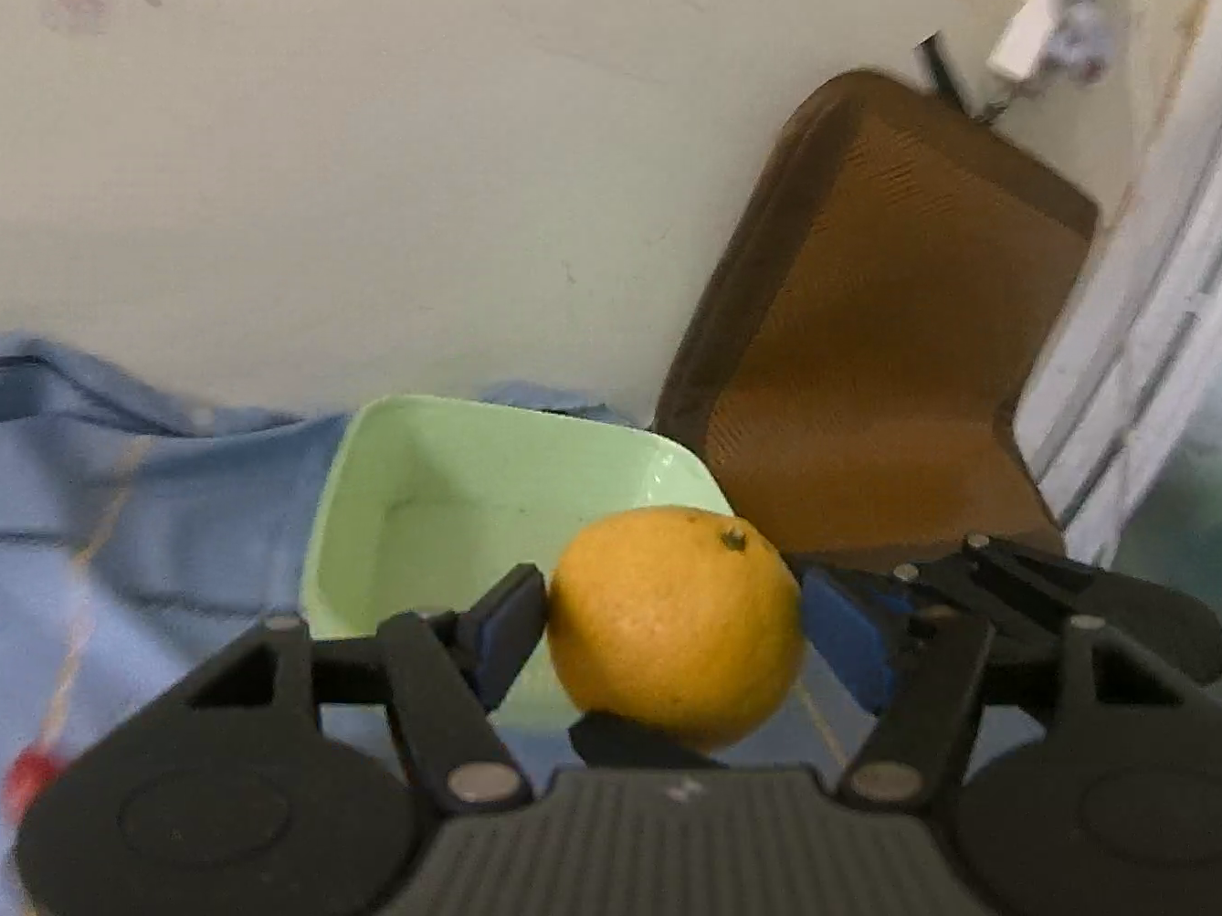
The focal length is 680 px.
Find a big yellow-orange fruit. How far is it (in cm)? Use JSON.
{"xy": [675, 606], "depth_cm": 12.9}
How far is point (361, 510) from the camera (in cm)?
26.8
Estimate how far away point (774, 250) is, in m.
0.346
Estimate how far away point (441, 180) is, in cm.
28.1
